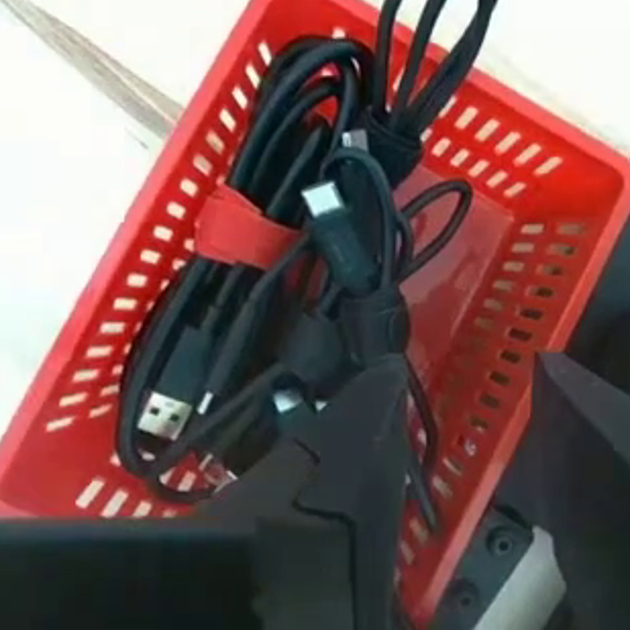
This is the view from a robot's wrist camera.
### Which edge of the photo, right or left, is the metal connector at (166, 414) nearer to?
left

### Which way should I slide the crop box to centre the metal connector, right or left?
left

